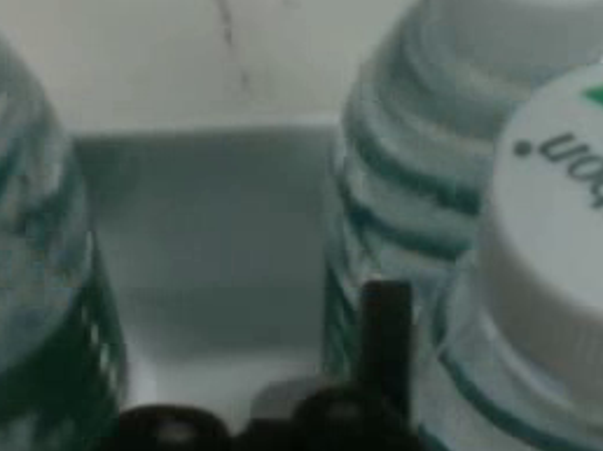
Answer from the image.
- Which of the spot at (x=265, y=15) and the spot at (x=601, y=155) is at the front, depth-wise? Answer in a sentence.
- The spot at (x=601, y=155) is closer to the camera.
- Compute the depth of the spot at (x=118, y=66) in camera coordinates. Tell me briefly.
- Roughly 41.5 centimeters.
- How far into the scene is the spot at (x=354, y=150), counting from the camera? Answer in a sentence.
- It's 24.1 centimeters away.
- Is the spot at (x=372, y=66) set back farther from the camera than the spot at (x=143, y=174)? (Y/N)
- N.
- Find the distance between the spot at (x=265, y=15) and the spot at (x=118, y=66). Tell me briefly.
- ~4.7 centimeters
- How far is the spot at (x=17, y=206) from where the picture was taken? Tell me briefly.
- 24.4 centimeters or so.
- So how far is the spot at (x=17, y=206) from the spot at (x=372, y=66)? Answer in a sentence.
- The distance is about 6.5 centimeters.
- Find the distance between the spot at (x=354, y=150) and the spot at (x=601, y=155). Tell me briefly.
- approx 9.9 centimeters
